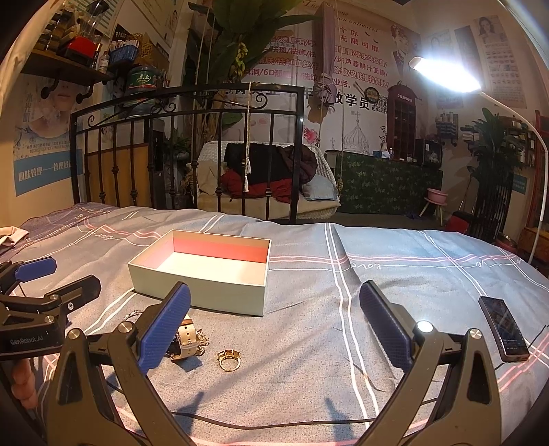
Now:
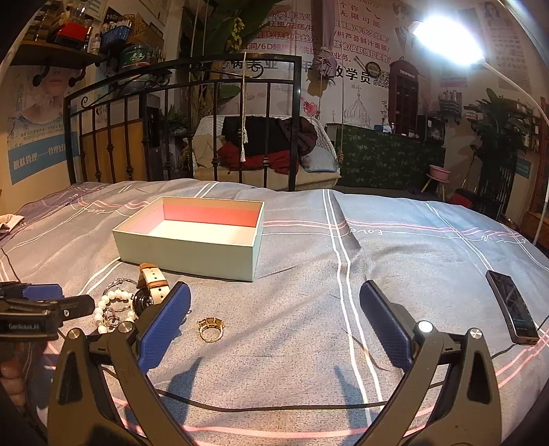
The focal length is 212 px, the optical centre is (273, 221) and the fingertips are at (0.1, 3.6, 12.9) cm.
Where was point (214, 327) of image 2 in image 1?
[231, 358]
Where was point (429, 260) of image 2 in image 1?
[424, 292]
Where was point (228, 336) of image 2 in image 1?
[245, 365]
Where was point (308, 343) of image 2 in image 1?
[315, 371]
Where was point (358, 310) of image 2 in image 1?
[358, 340]
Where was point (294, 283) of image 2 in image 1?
[301, 318]
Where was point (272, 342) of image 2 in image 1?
[285, 370]
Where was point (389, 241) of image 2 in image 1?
[387, 275]
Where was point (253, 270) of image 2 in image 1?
[263, 306]
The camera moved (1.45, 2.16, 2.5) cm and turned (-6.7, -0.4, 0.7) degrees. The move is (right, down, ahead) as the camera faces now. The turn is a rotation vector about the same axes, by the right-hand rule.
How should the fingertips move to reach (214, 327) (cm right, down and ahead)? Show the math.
Same point in image 1: (231, 358)
Lens distortion: significant, but it mostly cancels in the depth
With the camera's turn undone = (231, 358) rotated by (6.7, 0.4, -0.7) degrees = (237, 325)
Disparity in x = 237 - 214 = 23 px
Pixels from centre = 237 - 273 = -36 px
Depth = (focal length * move right - pixels from centre * move ahead) / disparity = (212 * 1.45 - (-36) * 2.5) / 23 = (307.4 - (-90)) / 23 = 397.4 / 23 = 17.3 cm
Right of the camera ≈ -5.5 cm
Down from the camera ≈ 9.8 cm
From the fingertips = (right, down, depth) - fingertips = (-5.5, 9.8, 17.3) - (0.1, 3.6, 12.9) = (-5.6, 6.2, 4.4) cm
Between the fingers? no
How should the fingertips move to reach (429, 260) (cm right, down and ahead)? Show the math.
Same point in image 1: (424, 292)
Lens distortion: too large to triangulate
Depth by eye ≈ 25.4 cm
Right of the camera ≈ 23.8 cm
Down from the camera ≈ 5.9 cm
From the fingertips = (right, down, depth) - fingertips = (23.8, 5.9, 25.4) - (0.1, 3.6, 12.9) = (23.7, 2.3, 12.5) cm
Between the fingers? no
